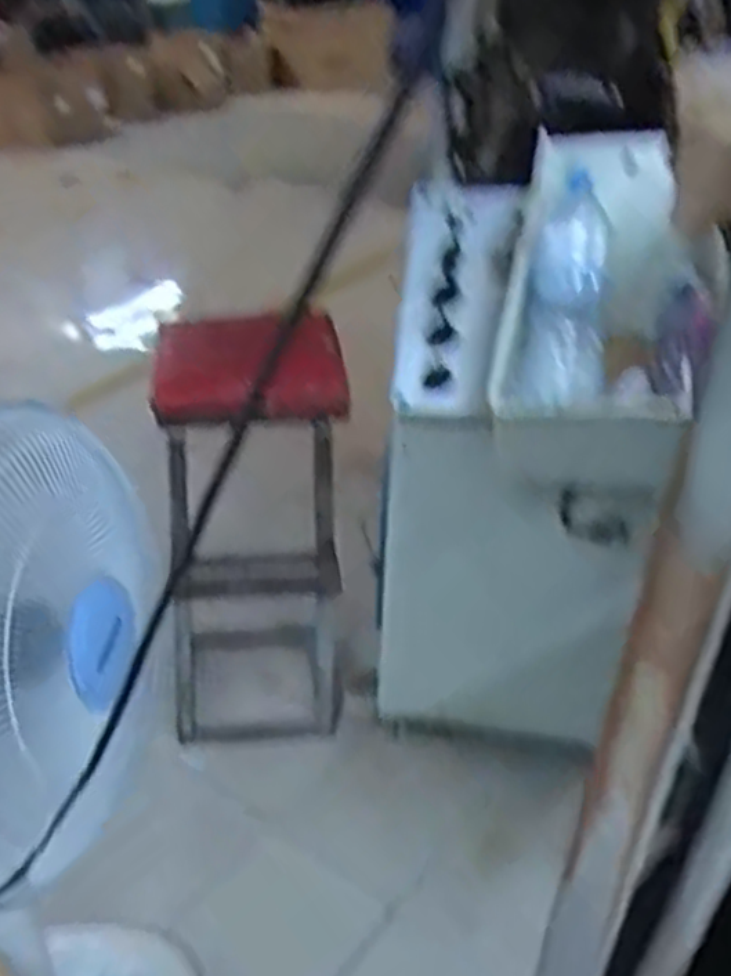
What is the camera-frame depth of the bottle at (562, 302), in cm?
117.3
